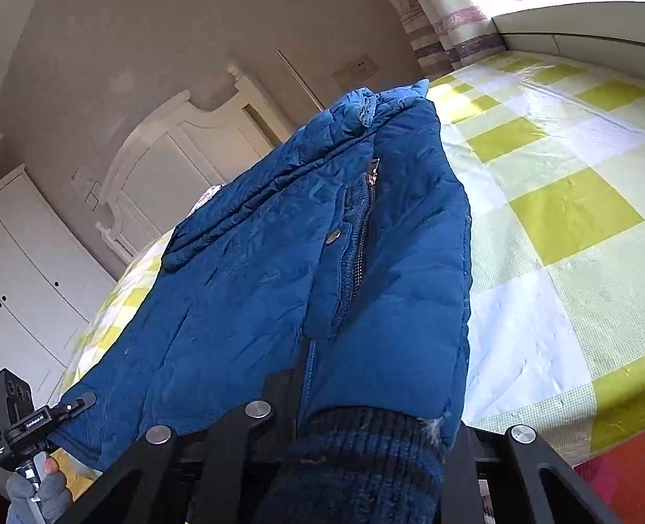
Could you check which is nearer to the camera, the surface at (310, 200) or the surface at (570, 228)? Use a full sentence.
Between the surface at (310, 200) and the surface at (570, 228), the one more in the foreground is the surface at (570, 228).
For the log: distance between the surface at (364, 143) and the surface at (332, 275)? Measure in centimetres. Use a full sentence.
The 3D distance between the surface at (364, 143) and the surface at (332, 275) comes to 20 centimetres.
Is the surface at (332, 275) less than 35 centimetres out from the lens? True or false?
true
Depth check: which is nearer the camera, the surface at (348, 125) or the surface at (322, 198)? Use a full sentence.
Measured from the camera, the closer of the surface at (348, 125) and the surface at (322, 198) is the surface at (322, 198).
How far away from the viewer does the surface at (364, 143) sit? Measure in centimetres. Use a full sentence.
The surface at (364, 143) appears at a camera distance of 32 centimetres.
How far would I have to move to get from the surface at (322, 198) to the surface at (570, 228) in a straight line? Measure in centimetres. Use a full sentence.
From the surface at (322, 198) to the surface at (570, 228) it is 20 centimetres.
